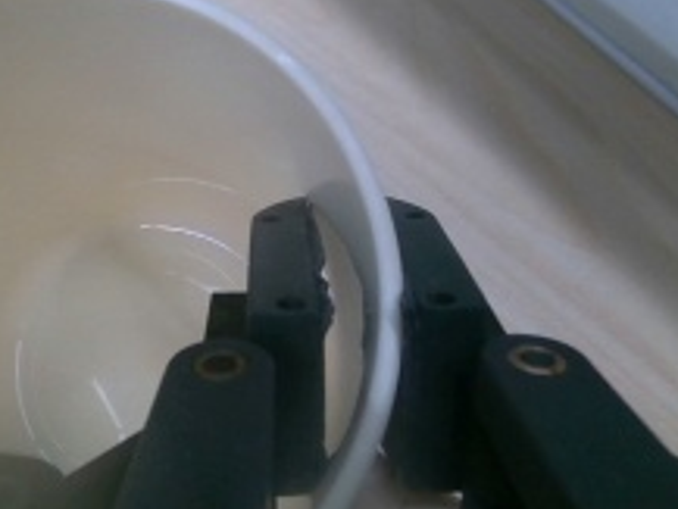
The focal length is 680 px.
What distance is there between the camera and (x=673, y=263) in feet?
0.590

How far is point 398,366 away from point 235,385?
0.024 meters

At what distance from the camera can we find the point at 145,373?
6.20 inches

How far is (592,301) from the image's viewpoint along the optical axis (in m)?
0.175

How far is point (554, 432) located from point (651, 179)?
144 millimetres

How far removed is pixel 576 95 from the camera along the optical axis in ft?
0.631

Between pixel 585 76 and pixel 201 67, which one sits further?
pixel 585 76

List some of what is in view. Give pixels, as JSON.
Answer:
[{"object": "cup wall", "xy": [360, 310]}]

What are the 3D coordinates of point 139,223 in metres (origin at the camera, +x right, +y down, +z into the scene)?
(-0.050, -0.008, 0.166)

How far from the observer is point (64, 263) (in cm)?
16.3

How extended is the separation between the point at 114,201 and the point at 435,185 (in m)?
0.083

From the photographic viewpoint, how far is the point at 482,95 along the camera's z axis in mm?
190

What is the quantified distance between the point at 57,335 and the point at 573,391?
128mm

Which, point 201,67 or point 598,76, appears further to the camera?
point 598,76

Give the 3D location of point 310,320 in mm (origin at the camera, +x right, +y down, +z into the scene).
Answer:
(-3, 7, 78)

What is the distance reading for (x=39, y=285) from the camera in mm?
161

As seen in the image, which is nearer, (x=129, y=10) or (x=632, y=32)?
(x=129, y=10)

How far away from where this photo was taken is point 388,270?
0.283 feet
